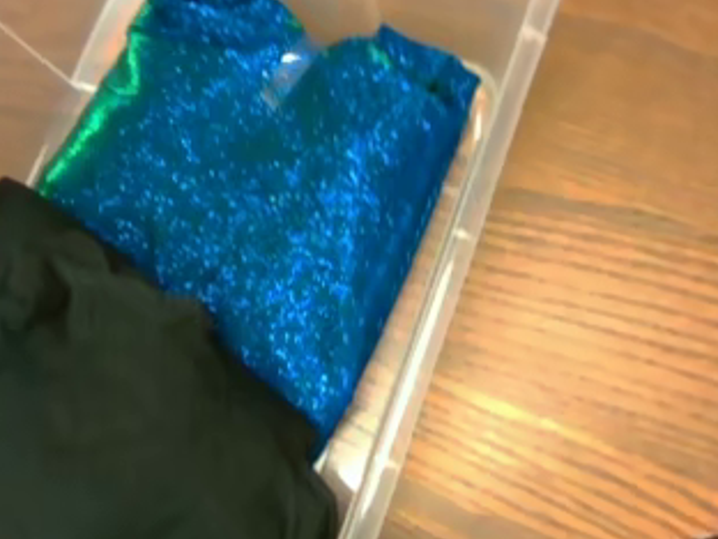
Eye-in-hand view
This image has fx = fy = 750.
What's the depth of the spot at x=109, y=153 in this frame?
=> 37.6 centimetres
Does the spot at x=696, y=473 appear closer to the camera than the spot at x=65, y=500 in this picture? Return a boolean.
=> false
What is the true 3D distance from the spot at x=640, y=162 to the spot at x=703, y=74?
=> 6.2 centimetres
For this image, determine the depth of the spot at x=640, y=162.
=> 40.3 centimetres
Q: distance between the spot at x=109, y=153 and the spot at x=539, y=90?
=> 23.3 centimetres
